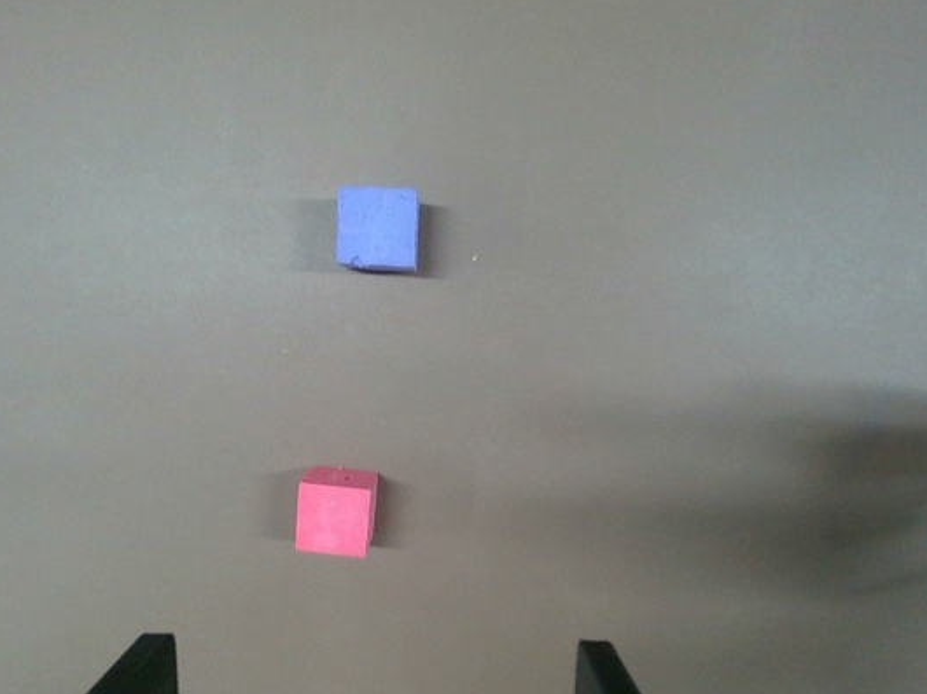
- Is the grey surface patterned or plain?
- It's mostly plain, with soft shadows and a few tiny specks.
- How far is the object at [378, 228] from me, looking through this camera, in millimetres?
- About 520 mm from the camera.
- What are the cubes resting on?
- The cubes are resting on a flat grey surface.
- Could you tell me the width of the object at [378, 228], in millimetres?
- My estimate is 66 mm.
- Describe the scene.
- Two small cubes, one blue and one pink, sit apart on a plain grey surface. Two dark gripper tips show at the bottom edge, and a blurry shadow falls across the right side.
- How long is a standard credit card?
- A standard credit card is about 8.6 centimetres long.
- Report the depth value at the red-pink cube at [336, 513]. Measure in millimetres.
- Approximately 557 mm.
